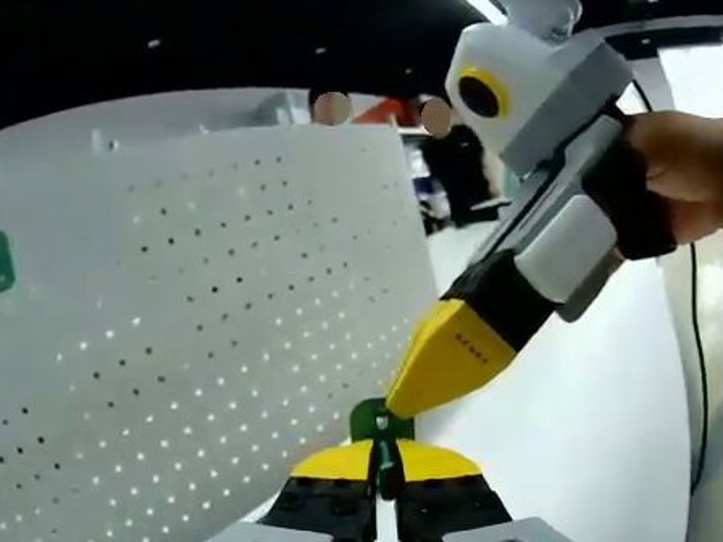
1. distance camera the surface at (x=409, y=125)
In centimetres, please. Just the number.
469.1
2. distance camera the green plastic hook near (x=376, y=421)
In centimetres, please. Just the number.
11.8
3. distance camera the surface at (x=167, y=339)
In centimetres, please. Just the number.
24.6
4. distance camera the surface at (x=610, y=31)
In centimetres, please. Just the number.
266.3
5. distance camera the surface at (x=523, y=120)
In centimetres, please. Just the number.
12.1
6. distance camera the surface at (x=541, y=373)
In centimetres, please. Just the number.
39.3
